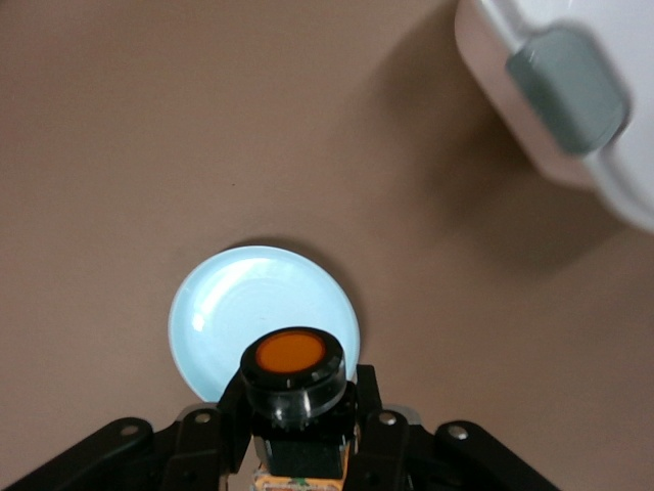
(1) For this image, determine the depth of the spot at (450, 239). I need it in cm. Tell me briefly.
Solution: From the lens, the spot at (450, 239) is about 37.2 centimeters away.
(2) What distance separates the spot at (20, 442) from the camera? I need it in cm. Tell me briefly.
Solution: Along the camera's viewing axis, the spot at (20, 442) is 44.7 centimeters out.
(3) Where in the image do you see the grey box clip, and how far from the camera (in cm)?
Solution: (566, 87), 19.8 centimeters
